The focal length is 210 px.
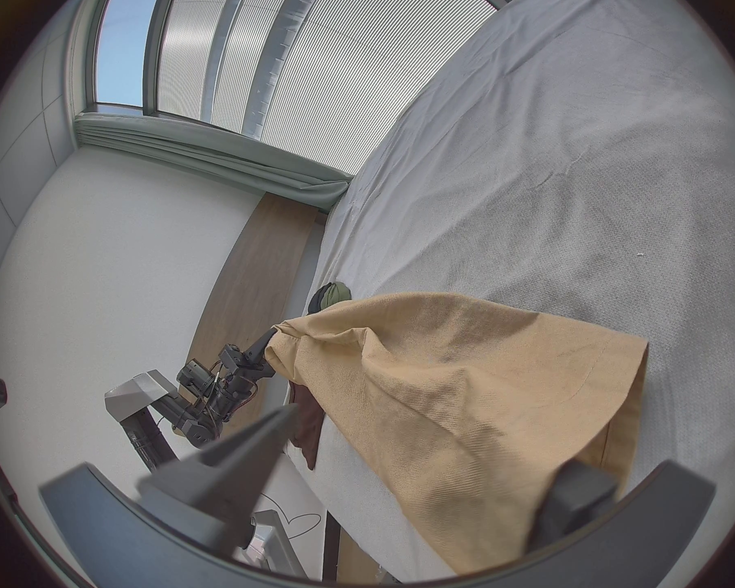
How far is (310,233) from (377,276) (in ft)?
3.394

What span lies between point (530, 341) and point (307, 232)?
4.456 ft

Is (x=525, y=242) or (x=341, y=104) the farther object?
(x=341, y=104)

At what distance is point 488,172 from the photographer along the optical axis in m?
0.237

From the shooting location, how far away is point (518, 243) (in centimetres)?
17.8

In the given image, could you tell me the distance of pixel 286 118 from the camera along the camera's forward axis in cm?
93.8

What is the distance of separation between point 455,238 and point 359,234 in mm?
421

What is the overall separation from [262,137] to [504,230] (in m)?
1.424

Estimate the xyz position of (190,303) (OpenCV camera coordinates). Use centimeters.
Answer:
(-88.7, 4.5, 87.5)

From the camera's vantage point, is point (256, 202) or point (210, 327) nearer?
point (210, 327)

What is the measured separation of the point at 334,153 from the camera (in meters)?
1.128

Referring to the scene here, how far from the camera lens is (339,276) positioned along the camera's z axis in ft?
2.259

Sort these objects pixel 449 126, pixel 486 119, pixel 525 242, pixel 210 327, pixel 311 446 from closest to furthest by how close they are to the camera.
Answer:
pixel 525 242 < pixel 486 119 < pixel 449 126 < pixel 311 446 < pixel 210 327

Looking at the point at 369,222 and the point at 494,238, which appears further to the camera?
the point at 369,222

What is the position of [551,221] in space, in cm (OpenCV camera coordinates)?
(16.8, -6.7, 14.8)

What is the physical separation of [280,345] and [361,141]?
1.216 m

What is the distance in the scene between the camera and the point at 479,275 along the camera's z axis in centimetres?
21.3

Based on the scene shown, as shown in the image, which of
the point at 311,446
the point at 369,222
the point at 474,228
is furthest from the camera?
the point at 369,222

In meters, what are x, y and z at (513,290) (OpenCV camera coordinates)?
(0.136, -0.004, 0.172)

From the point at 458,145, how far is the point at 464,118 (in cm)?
8.9

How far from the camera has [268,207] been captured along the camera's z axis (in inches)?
49.35

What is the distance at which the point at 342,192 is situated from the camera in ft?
4.000

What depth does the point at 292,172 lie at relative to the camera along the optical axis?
114.5 centimetres
